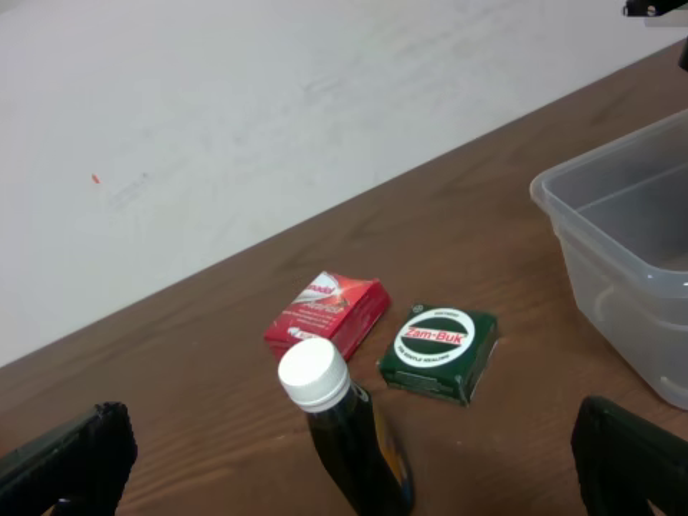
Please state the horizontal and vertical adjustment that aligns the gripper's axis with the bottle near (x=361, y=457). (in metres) You'd move 0.011 metres right and 0.112 metres down.
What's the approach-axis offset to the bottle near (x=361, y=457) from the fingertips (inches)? 3.5 inches along the approach axis.
